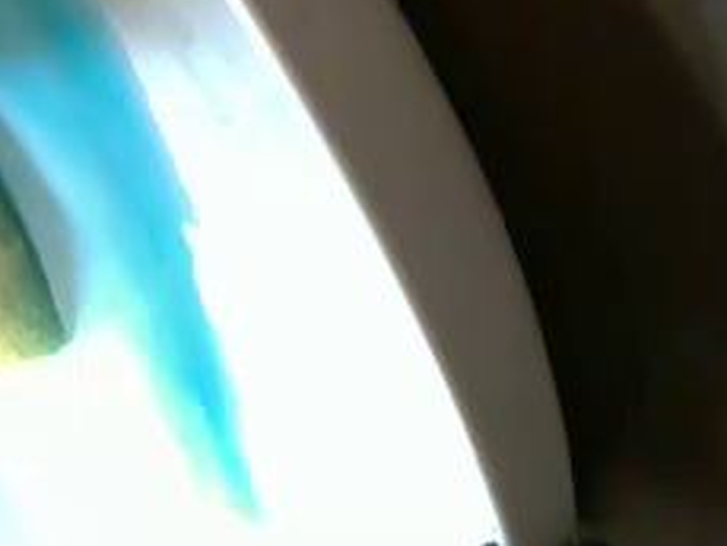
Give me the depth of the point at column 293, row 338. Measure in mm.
121

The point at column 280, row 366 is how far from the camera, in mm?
126

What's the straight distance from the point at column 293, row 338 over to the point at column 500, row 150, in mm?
41

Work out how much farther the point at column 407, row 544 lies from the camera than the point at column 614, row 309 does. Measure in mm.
34

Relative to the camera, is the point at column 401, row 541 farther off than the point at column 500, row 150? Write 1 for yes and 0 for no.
1

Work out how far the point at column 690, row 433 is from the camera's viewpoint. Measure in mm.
88

